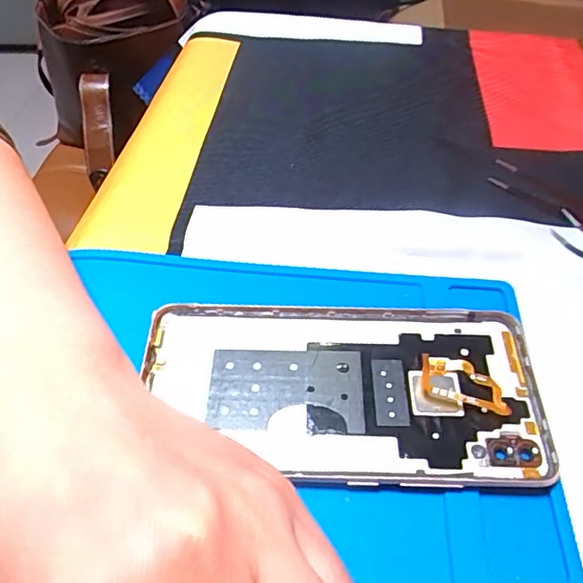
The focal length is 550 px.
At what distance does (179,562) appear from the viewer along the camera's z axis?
0.11m

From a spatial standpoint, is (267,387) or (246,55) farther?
(246,55)

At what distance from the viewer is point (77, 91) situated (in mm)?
700

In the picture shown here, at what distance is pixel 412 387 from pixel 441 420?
0.02 meters

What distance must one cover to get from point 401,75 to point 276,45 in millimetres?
100

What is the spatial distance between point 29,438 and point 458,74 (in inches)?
14.06

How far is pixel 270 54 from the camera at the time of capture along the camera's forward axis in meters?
0.41

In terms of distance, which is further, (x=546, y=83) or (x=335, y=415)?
(x=546, y=83)

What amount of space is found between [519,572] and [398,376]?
7.7 cm

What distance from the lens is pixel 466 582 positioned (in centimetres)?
17.7

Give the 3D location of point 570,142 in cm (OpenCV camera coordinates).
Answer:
(16.9, -9.1, 33.6)

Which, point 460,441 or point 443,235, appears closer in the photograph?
point 460,441

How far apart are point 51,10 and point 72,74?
8.7cm

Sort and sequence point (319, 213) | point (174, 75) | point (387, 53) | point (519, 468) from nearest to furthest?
point (519, 468) → point (319, 213) → point (174, 75) → point (387, 53)

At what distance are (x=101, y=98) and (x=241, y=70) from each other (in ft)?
1.18

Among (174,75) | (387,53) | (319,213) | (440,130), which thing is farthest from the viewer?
(387,53)

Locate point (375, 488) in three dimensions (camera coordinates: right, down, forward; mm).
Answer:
(29, 69, 193)

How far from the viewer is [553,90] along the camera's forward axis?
1.221 ft

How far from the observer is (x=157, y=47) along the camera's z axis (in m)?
0.67

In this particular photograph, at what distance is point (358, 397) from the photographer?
8.39 inches

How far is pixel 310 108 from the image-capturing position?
1.205 feet

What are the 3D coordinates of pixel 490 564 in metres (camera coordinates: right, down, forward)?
(0.064, 0.088, 0.179)

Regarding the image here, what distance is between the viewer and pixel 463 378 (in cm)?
21.9
